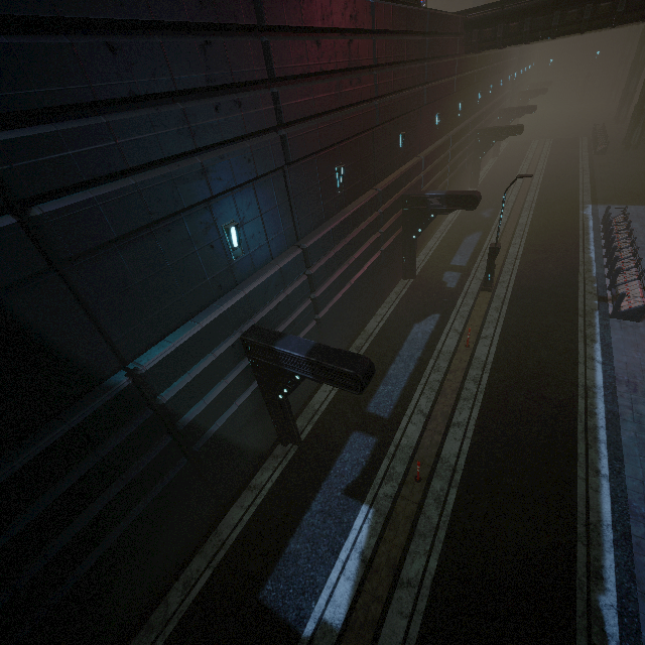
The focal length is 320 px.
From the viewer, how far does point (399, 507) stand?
9.16 meters

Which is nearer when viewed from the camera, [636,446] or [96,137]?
[96,137]

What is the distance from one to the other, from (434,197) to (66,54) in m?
14.5

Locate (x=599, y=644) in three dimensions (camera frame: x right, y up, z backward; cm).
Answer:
(564, -656, -657)

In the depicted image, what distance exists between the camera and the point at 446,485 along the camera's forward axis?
948 cm

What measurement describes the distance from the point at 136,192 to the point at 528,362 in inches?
549

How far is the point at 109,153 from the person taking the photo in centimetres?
518

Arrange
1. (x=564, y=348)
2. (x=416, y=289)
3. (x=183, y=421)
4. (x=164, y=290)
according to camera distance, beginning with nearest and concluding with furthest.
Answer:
(x=164, y=290)
(x=183, y=421)
(x=564, y=348)
(x=416, y=289)

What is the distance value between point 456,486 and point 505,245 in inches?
660

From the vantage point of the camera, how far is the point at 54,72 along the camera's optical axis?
4.44m

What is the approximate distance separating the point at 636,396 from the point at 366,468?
31.0 ft

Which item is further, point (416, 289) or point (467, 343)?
point (416, 289)

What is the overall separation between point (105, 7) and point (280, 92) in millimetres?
4053

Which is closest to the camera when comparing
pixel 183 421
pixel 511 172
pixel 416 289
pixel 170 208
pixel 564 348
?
pixel 170 208

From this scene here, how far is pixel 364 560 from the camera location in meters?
8.32

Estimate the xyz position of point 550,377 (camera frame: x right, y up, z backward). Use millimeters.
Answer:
(8488, -2042, -11992)

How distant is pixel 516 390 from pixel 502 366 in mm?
1248

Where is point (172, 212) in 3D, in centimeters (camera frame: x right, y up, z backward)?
(-292, 215, -629)

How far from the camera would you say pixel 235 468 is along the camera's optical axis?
32.4 feet

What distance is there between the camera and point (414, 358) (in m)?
13.8

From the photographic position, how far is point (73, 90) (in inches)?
183

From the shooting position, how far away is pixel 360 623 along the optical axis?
24.1ft

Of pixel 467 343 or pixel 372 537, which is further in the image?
pixel 467 343
